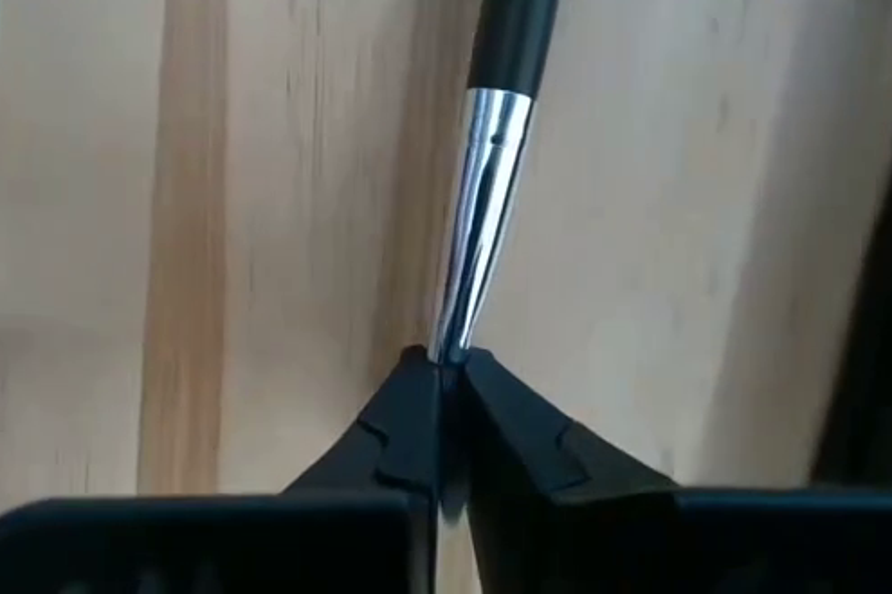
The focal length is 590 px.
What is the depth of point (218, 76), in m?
0.105
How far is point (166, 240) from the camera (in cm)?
10.9
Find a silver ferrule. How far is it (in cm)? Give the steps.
Pixel: (500, 108)
Edges: (459, 362), (501, 90)
Apparent size = sqrt((501 - 459)^2 + (362 - 90)^2) = 275 px
Physical size: about 4.5 cm
Depth = focal length * physical size / apparent size = 590 * 4.5 / 275 = 9.7 cm
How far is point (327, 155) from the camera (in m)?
0.108
